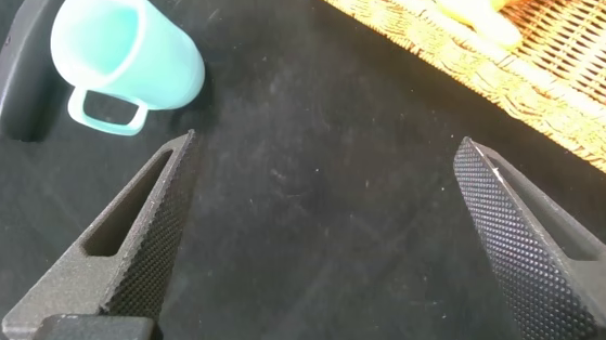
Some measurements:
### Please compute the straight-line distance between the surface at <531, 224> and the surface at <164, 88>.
26.4 cm

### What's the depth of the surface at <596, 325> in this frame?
6.7 cm

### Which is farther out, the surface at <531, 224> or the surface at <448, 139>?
the surface at <448, 139>

